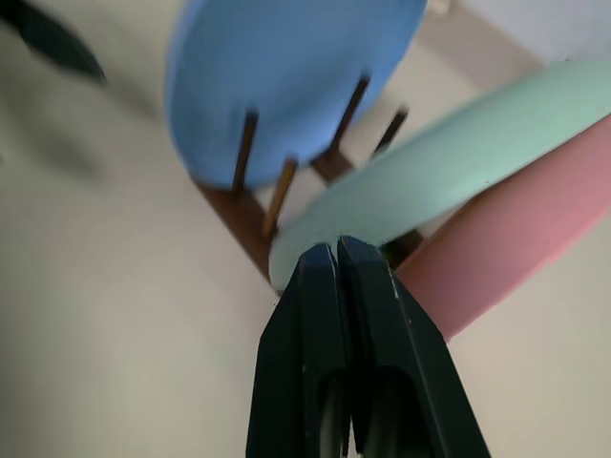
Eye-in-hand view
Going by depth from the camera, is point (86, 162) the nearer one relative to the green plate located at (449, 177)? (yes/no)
no

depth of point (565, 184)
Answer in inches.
4.0 in

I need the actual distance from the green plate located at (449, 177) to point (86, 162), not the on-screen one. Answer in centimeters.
26.9 cm

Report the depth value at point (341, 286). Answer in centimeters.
8.2 cm

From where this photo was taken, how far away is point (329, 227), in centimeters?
11.5 cm

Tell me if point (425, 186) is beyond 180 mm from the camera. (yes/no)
no

